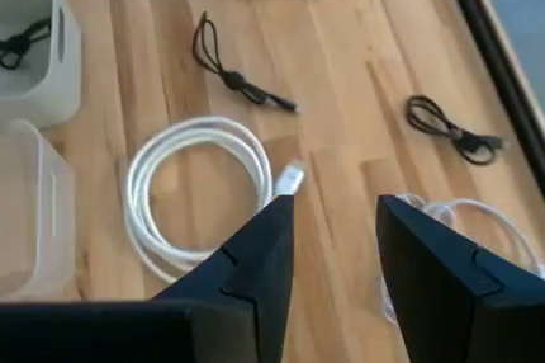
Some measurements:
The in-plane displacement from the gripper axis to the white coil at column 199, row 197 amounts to 11.1 centimeters left and 13.7 centimeters down.
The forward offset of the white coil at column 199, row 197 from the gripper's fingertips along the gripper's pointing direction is 25.9 centimeters.
